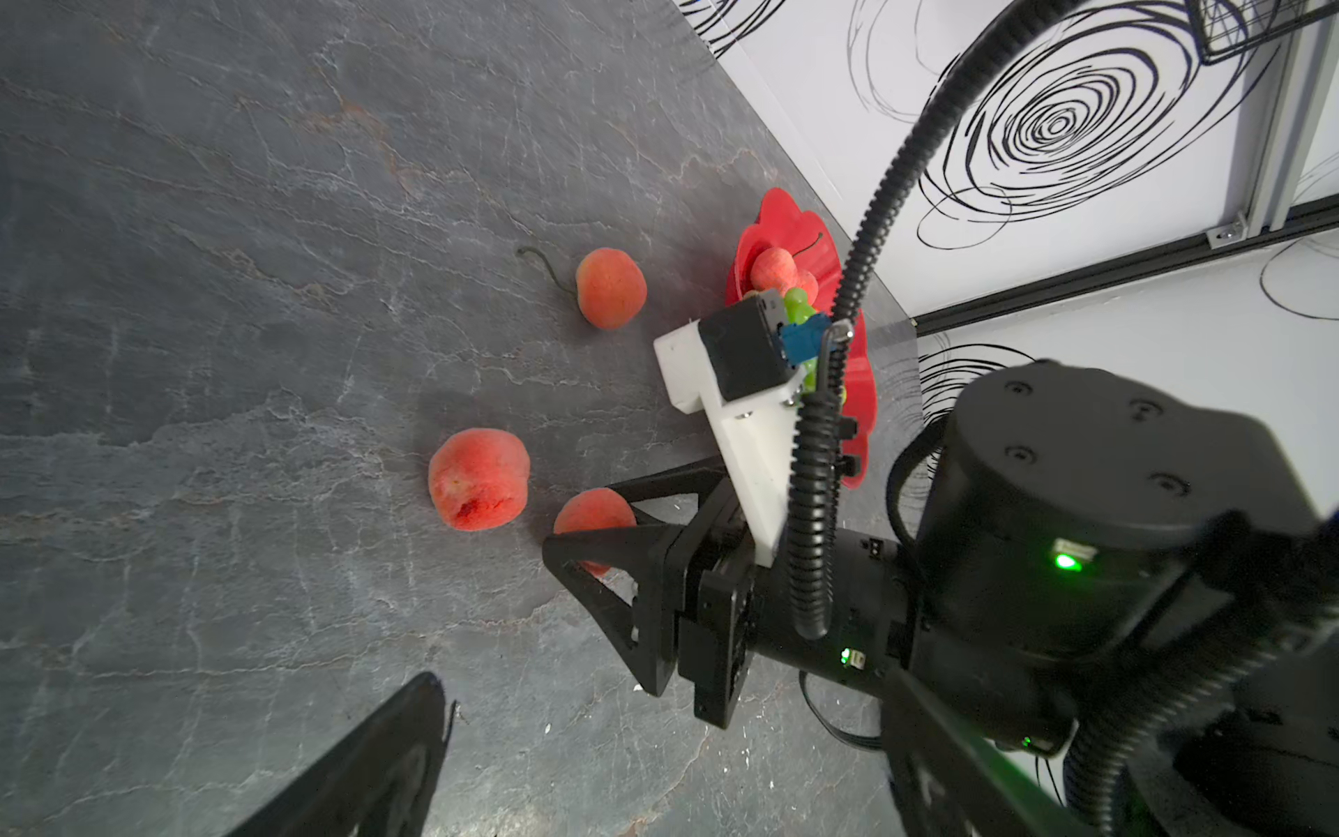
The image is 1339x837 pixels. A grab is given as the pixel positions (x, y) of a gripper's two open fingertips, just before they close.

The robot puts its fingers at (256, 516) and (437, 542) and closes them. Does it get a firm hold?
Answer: No

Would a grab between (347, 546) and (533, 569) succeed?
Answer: No

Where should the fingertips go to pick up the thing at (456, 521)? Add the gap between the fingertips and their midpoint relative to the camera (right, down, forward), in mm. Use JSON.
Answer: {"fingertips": [[456, 410], [477, 553]], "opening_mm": 61, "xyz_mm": [-90, 24, 213]}

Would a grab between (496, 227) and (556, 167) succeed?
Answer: No

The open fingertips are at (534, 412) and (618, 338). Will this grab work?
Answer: No

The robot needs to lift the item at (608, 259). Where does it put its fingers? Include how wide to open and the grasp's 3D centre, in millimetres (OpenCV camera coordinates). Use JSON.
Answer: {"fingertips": [[538, 265], [637, 332]], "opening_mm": 75, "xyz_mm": [-44, -69, 282]}

